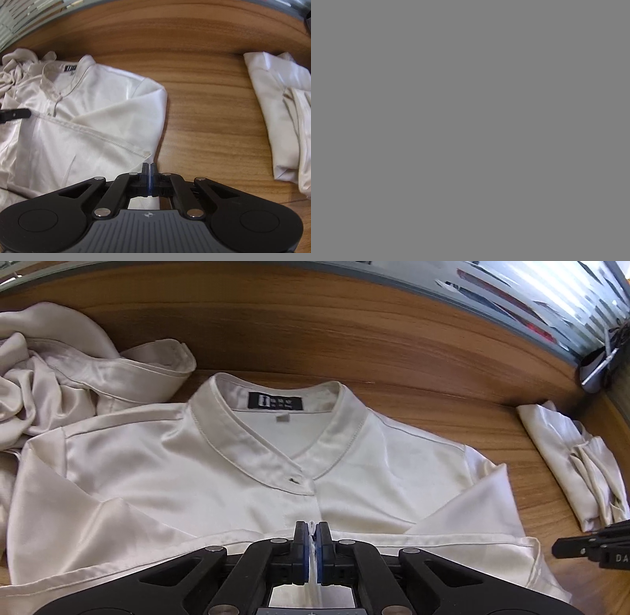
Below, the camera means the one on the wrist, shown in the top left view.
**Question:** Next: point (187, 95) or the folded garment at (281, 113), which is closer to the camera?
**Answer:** the folded garment at (281, 113)

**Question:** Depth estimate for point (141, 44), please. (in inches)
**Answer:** around 12.8 inches

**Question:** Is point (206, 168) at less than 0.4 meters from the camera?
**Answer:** yep

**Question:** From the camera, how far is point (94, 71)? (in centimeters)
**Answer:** around 30.0 centimeters

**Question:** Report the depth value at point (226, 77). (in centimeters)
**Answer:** around 25.9 centimeters

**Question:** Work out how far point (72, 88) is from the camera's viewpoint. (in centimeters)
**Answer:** around 30.5 centimeters

